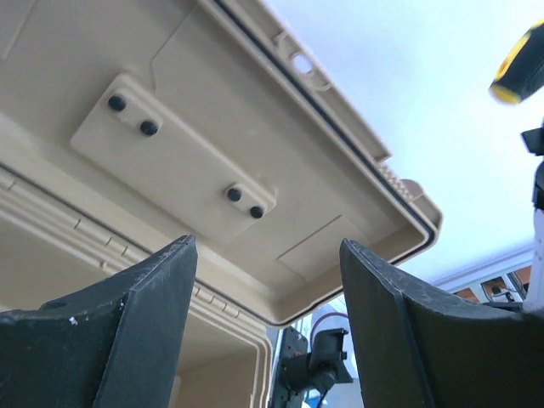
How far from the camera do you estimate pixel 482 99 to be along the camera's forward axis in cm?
56.7

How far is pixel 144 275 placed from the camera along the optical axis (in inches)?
3.80

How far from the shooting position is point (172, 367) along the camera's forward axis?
115 mm

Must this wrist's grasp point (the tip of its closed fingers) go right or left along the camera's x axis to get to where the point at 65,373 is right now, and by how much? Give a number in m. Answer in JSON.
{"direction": "left", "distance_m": 0.035}

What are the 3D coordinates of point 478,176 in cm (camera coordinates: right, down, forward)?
(41.4, -5.9, 66.5)

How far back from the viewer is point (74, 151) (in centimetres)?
28.9

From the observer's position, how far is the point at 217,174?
0.299 meters

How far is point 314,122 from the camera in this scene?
288mm

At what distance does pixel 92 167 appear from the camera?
0.977 feet

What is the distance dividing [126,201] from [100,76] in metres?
0.119

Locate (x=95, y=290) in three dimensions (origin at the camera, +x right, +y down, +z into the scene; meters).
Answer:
(-0.046, 0.022, 0.086)

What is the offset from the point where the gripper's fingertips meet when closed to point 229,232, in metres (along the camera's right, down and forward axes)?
(-0.042, 0.011, 0.191)

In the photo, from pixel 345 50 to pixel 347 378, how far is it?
55.8 centimetres

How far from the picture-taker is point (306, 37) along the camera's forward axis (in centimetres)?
56.9

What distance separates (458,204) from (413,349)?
742 millimetres

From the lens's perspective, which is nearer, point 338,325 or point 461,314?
point 461,314

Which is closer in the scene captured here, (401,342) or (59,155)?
(401,342)

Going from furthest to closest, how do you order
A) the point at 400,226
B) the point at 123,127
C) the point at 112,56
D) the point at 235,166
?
the point at 400,226, the point at 235,166, the point at 123,127, the point at 112,56

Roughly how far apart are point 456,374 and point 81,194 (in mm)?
325

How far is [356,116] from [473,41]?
413mm

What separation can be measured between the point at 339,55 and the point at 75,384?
614 millimetres

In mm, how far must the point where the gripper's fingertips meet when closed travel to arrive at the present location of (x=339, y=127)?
140

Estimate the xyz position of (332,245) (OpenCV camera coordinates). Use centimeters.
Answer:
(6.9, 4.5, 37.9)

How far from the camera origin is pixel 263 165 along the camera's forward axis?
31.4 centimetres

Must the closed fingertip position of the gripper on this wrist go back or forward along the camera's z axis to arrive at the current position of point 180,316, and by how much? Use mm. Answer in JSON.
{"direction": "back", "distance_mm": 26}

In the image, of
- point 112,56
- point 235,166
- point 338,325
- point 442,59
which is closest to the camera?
point 112,56

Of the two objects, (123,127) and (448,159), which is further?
(448,159)
